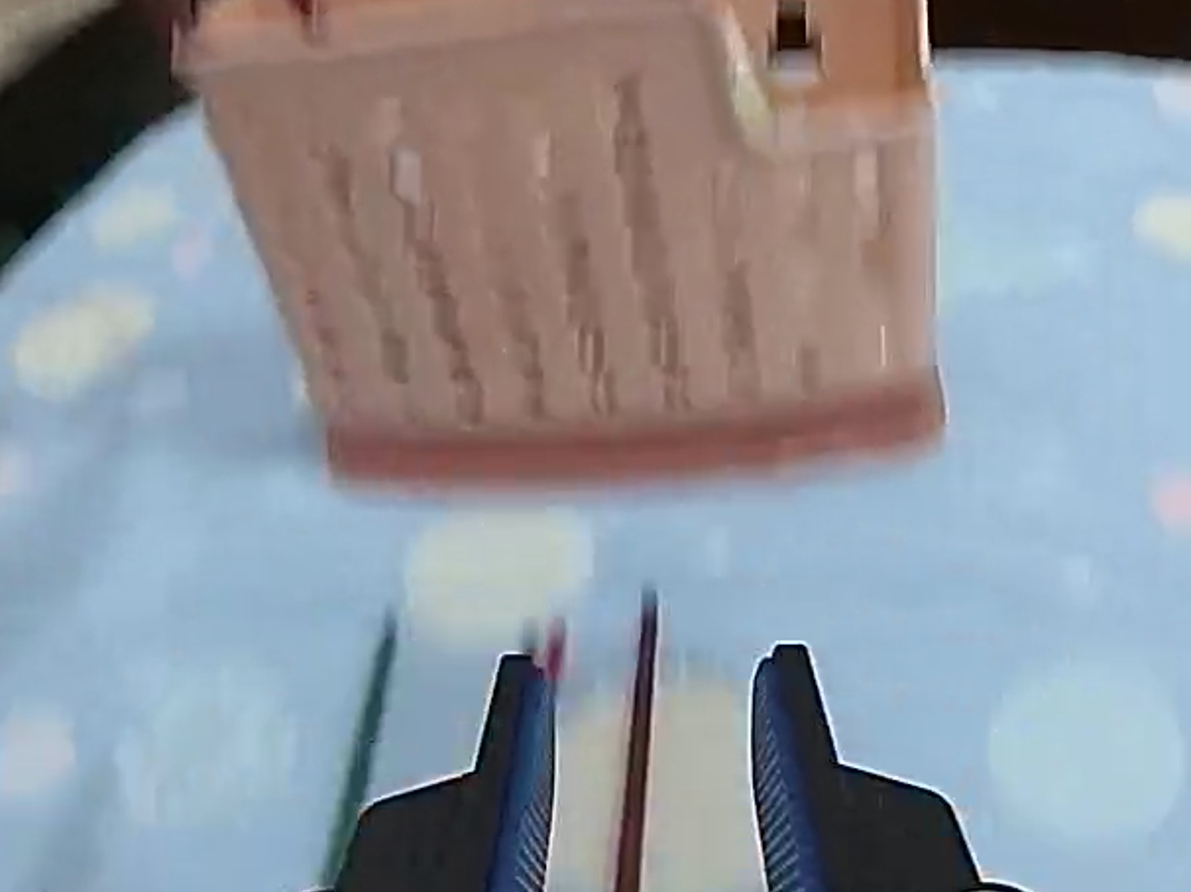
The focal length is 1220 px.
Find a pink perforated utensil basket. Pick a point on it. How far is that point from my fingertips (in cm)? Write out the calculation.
Where the fingertips would meet: at (659, 732), depth ≈ 12.9 cm
Pink perforated utensil basket: at (580, 207), depth ≈ 29.7 cm
Forward = object depth - fingertip depth = 29.7 - 12.9 = 16.8 cm
Right of the fingertips ≈ -1.8 cm
Down from the fingertips ≈ -8.3 cm
Distance = √(forward² + right² + down²) = √(16.8² + (-1.8)² + (-8.3)²) = 18.8 cm
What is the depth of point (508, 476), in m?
0.35
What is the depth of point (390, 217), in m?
0.30
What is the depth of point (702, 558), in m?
0.32
